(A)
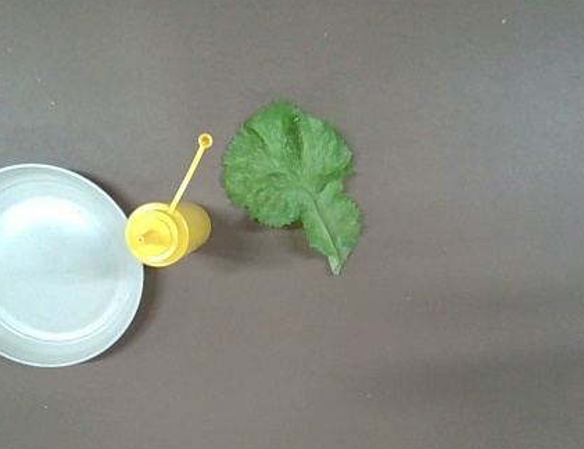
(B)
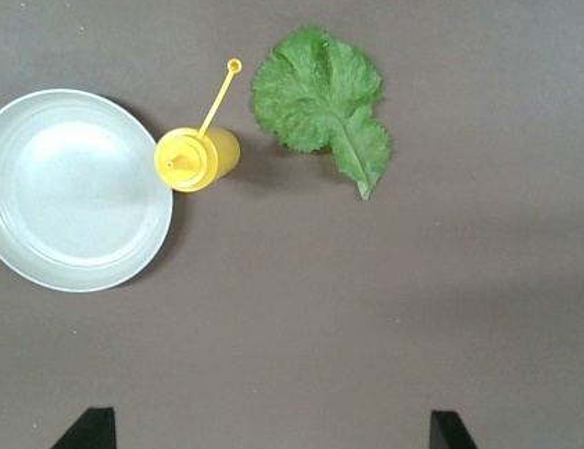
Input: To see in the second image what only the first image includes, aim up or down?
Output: up
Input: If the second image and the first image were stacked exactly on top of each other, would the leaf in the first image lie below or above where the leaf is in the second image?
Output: below
